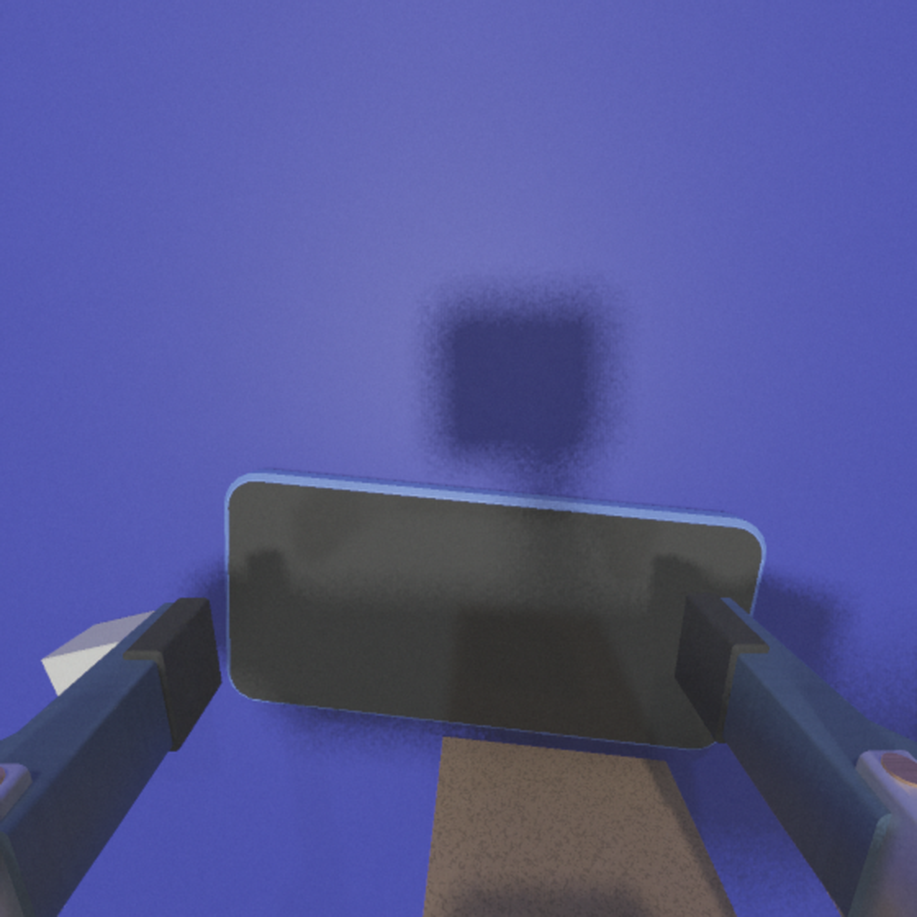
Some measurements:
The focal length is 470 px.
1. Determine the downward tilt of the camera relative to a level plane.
Roughly 79°
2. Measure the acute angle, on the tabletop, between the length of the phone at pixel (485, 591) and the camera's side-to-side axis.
Roughly 5°
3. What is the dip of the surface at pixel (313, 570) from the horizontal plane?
Roughly 0°
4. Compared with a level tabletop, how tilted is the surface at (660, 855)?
Roughly 90°
